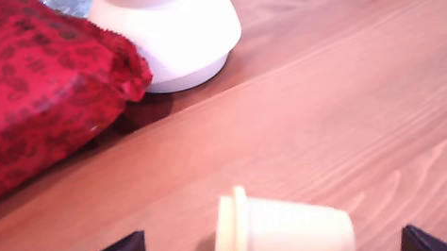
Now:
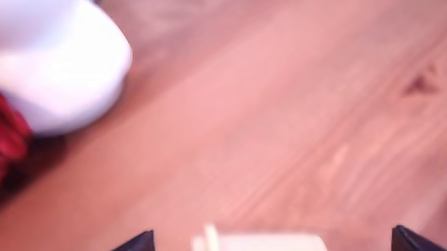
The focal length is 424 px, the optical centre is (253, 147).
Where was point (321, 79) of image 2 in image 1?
[422, 78]
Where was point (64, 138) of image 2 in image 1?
[171, 95]
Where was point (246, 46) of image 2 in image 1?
[348, 41]
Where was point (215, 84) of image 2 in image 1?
[315, 70]
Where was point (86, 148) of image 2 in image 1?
[189, 108]
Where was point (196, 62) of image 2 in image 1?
[298, 49]
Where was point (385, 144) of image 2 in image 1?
out of view
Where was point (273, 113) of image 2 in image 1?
[370, 102]
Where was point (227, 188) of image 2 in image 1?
[320, 161]
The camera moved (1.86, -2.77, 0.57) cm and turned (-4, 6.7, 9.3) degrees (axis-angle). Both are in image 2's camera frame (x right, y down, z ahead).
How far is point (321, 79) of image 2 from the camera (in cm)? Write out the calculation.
Match in image 1: (422, 78)
Lens distortion: small
Without the rotation = (422, 78) rotated by (4, -6.7, -9.3) degrees = (354, 28)
Disparity in y = 28 - 79 = -51 px
Pixels from centre = 28 - 147 = -119 px
Depth = (focal length * move down - pixels from centre * move ahead) / disparity = (424 * (-2.77) - (-119) * 0.57) / (-51) = (-1174.48 - (-67.83)) / (-51) = -1106.65 / (-51) = 21.7 cm
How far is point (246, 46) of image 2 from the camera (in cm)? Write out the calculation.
Match in image 1: (348, 41)
Lens distortion: small
Without the rotation = (348, 41) rotated by (4, -6.7, -9.3) degrees = (278, 1)
Disparity in y = 1 - 46 = -45 px
Pixels from centre = 1 - 147 = -146 px
Depth = (focal length * move down - pixels from centre * move ahead) / disparity = (424 * (-2.77) - (-146) * 0.57) / (-45) = (-1174.48 - (-83.22)) / (-45) = -1091.26 / (-45) = 24.3 cm
